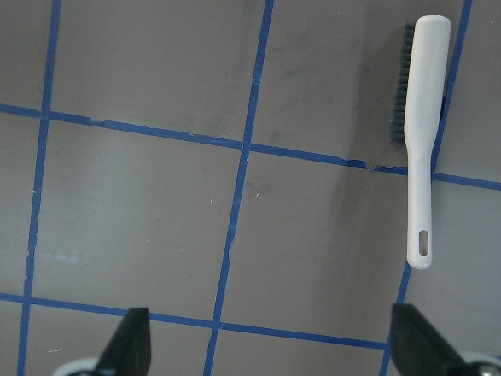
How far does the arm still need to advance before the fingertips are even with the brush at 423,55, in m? For the fingertips to be even with the brush at 423,55, the arm must advance 0.291 m.
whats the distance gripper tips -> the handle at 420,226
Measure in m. The straight-line distance between the gripper tips and the handle at 420,226 is 0.339 m.
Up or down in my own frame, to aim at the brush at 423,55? As shown by the wrist cam, the gripper reaches the brush at 423,55 in aim by moving up.
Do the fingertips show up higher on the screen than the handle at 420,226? No.
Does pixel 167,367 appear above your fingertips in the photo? No.
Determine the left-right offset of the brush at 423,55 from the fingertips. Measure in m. To be in line with the brush at 423,55, the fingertips should slide 0.187 m right.
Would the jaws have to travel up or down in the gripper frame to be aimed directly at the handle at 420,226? To aim directly at the handle at 420,226, the end effector must shift, in its own frame, down.
